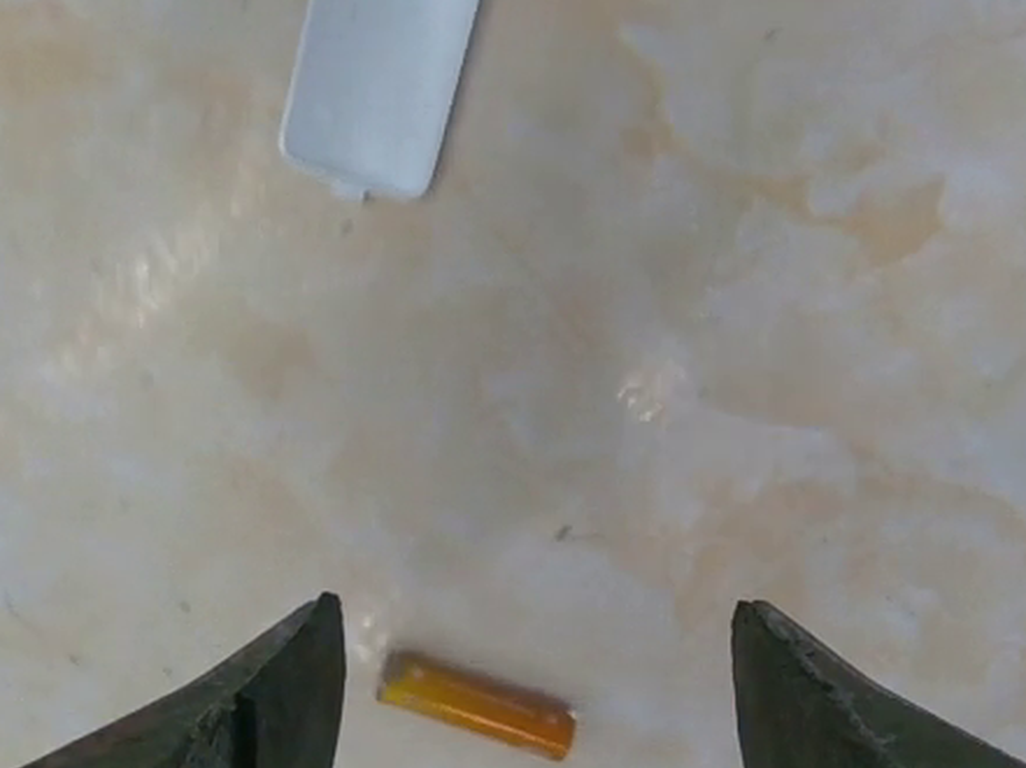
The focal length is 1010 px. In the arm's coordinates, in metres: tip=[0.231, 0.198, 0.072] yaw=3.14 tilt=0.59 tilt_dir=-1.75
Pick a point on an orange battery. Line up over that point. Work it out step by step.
Orange battery: at (503, 710)
Spot straight below the gripper: (506, 499)
Error right in the image ≈ -0.001 m
Error up in the image ≈ -0.048 m
Image right, in the arm's axes = (cos(yaw), sin(yaw)) = (cos(3.14), sin(3.14)) = (-1.000, 0.002)
Image up, in the arm's axes = (-sin(yaw), cos(yaw)) = (-0.002, -1.000)
Move = error right × image right + error up × image up = -0.001 × (-1.000, 0.002) + (-0.048) × (-0.002, -1.000) = (0.001, 0.048) m
Goal = tip + move = (0.231, 0.198) + (0.001, 0.048) = (0.232, 0.246) m
Length of the move = √(0.001² + 0.048²) = 0.048 m
Lined up before the move (within 0.02 m)? 0.048 ≥ 0.02, so no
